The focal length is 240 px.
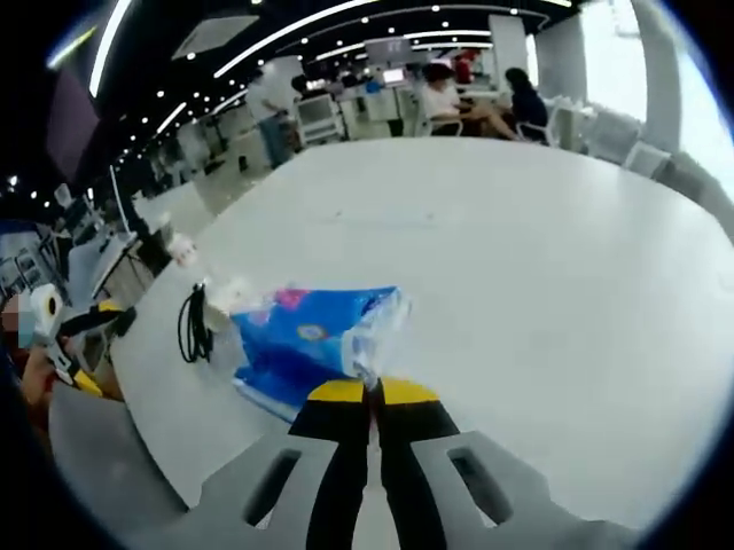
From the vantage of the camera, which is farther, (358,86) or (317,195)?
(358,86)

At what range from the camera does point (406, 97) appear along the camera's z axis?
8.622ft

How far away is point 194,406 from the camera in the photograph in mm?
232

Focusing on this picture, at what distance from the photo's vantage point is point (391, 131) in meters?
3.264

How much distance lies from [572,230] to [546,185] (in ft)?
0.629

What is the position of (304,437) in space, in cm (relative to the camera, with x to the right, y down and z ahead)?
(-2.1, 5.3, 6.2)

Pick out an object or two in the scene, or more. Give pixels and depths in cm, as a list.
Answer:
- blue tissue pack (311, 338): 11.4 cm

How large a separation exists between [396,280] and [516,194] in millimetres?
347

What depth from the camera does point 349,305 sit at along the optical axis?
12.8 cm

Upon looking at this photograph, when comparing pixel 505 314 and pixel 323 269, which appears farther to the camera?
pixel 323 269

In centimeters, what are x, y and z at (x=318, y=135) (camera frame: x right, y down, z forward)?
(-62.0, -156.0, 245.7)

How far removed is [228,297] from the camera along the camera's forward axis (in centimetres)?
30.3

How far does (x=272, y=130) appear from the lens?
2826 mm

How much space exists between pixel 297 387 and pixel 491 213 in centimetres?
42.4

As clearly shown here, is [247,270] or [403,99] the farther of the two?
[403,99]

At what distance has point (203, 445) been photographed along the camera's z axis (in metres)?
0.190

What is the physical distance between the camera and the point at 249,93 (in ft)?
7.846

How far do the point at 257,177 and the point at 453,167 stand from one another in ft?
13.152
